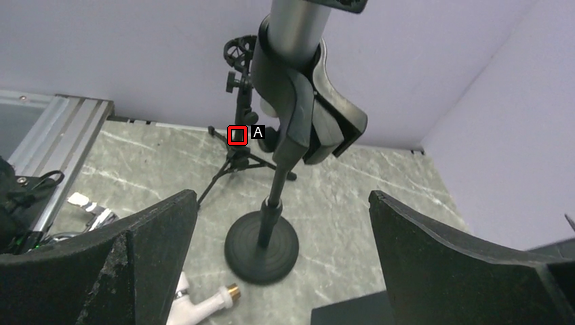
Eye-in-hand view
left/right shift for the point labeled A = left by 81 millimeters
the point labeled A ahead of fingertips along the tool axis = 243 millimeters
